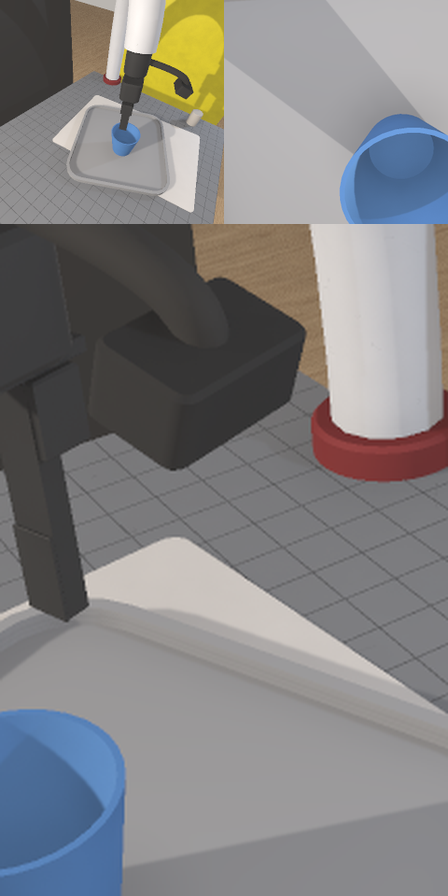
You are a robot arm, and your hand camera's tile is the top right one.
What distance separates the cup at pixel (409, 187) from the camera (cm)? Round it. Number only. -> 24
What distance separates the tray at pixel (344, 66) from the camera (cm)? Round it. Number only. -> 23
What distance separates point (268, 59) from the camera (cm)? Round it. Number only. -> 24
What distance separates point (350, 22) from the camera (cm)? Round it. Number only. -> 23
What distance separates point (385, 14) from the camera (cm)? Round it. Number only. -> 22
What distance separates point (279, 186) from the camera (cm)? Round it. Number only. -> 27
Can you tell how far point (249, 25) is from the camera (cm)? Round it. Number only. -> 24
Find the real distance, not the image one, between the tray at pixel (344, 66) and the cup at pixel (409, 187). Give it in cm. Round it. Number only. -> 11
